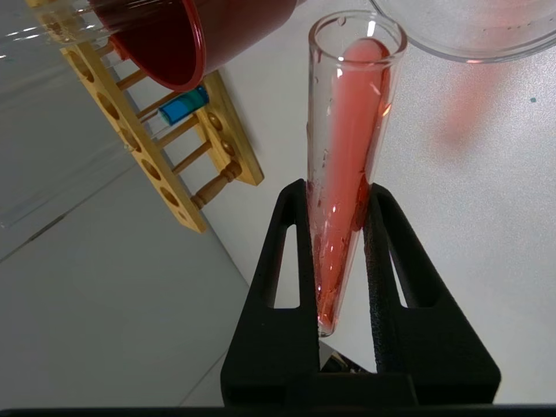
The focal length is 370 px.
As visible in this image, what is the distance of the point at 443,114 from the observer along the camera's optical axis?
0.633ft

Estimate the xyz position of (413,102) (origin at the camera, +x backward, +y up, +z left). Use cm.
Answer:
(-20.1, 5.9, -7.6)

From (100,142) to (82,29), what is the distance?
1.115 ft

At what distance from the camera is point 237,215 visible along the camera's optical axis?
520mm

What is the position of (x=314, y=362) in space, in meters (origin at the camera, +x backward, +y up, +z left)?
(-0.071, -0.029, -0.007)

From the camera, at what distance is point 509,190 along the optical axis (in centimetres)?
19.5

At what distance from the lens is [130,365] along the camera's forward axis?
1.998 feet

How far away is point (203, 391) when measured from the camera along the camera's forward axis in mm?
735

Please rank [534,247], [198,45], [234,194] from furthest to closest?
1. [234,194]
2. [534,247]
3. [198,45]

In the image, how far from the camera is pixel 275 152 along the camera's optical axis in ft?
1.11

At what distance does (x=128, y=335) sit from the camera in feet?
1.95

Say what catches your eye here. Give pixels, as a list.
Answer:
- clear container (488,34)

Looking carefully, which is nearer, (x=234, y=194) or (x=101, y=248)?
(x=234, y=194)

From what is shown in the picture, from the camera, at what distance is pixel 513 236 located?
0.21 m

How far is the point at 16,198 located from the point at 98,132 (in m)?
0.12

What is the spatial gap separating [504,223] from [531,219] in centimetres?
1.7

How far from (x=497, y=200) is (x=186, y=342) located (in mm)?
602

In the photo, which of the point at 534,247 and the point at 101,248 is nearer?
the point at 534,247
